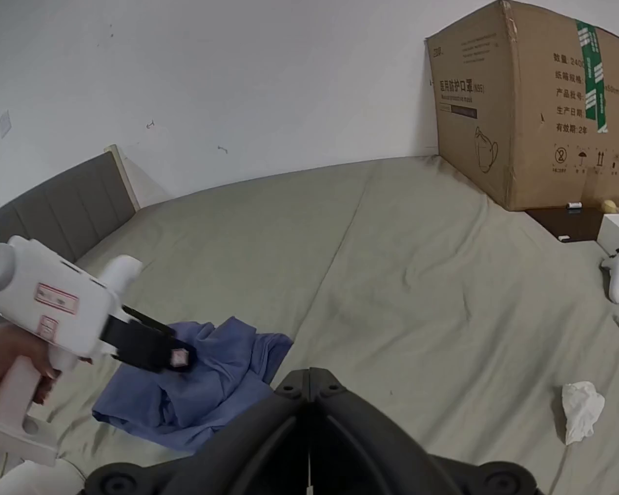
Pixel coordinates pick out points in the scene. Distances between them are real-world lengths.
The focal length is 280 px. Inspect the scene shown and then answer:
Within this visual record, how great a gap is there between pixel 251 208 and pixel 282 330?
0.54 m

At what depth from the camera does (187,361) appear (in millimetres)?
256

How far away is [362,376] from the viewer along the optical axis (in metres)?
0.29

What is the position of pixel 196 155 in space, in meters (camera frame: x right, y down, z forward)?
(-0.516, -0.428, 1.167)

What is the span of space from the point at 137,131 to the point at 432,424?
151.2 centimetres

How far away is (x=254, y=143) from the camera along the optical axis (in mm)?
1125

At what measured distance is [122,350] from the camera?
201mm

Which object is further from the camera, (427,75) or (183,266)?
(427,75)

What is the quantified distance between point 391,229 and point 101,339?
1.722 ft

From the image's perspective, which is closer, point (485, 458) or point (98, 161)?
point (485, 458)

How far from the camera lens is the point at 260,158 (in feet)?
3.79

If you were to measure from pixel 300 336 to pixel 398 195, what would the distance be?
20.20 inches

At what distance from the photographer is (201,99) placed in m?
1.04

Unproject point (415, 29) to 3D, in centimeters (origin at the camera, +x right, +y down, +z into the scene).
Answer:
(41.3, -85.5, 81.2)

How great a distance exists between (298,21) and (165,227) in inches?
36.67

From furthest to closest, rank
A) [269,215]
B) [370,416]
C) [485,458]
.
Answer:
[269,215], [485,458], [370,416]

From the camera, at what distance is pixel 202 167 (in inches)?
47.11

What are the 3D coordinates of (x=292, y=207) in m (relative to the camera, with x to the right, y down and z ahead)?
(-0.049, -0.113, 0.777)

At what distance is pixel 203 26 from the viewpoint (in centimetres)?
85.9

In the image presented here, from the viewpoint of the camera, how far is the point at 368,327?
13.80 inches

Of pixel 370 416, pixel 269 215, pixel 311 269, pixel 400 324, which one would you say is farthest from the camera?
pixel 269 215

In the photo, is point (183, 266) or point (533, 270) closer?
point (533, 270)
